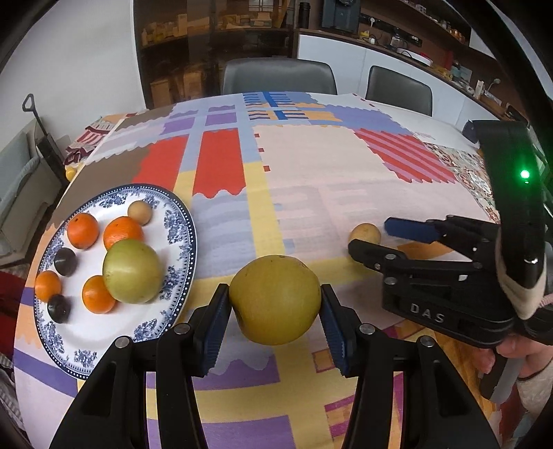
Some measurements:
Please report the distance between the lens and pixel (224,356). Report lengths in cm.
I'd estimate 12.7 centimeters.
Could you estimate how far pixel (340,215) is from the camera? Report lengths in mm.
Around 213 millimeters.
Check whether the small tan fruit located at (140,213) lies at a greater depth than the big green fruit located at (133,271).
Yes
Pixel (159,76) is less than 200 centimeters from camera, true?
Yes
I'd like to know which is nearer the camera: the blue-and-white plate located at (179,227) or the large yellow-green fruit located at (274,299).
Closer: the large yellow-green fruit
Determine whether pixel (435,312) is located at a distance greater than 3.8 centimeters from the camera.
Yes
